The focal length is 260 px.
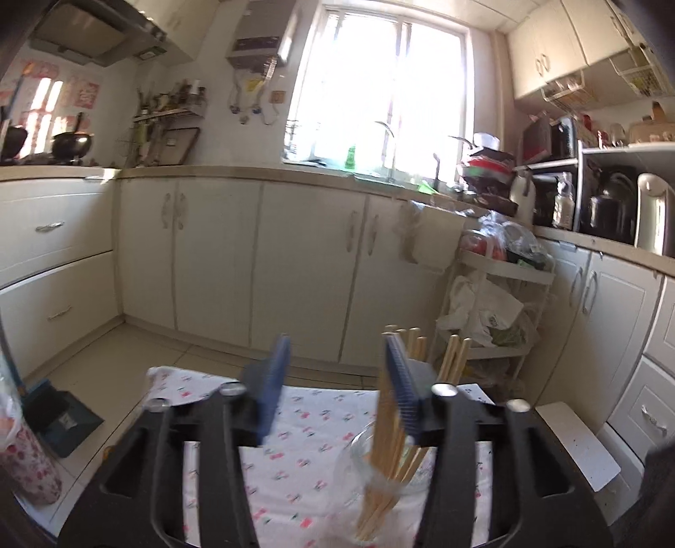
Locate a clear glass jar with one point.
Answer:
(382, 472)

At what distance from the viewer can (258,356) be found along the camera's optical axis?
103.0 centimetres

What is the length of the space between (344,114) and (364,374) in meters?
1.420

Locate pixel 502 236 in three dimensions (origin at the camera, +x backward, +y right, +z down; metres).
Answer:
(-0.712, 0.539, -0.121)

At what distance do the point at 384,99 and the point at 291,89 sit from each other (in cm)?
57.1

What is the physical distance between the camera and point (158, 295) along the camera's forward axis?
965mm

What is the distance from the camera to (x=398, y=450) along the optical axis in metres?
0.141

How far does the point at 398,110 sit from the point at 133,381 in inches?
76.28

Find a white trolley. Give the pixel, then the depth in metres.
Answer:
[508,269], 0.648 metres

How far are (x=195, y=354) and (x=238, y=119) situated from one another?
4.234 ft

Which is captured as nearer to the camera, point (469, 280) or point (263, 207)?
point (469, 280)

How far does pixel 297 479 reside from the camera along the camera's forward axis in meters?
0.199

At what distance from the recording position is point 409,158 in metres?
1.417

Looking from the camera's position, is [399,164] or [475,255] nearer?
[475,255]

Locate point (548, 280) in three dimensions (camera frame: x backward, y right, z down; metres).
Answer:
(-0.680, 0.738, 0.023)

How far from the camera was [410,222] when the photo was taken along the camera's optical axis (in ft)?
2.661

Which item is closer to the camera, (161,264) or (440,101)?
(161,264)

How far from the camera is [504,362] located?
83.1 cm

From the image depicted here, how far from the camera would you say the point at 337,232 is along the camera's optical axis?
89.3 cm

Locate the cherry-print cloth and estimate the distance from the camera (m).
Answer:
[304, 455], 0.232 m

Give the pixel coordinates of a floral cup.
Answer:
(30, 464)
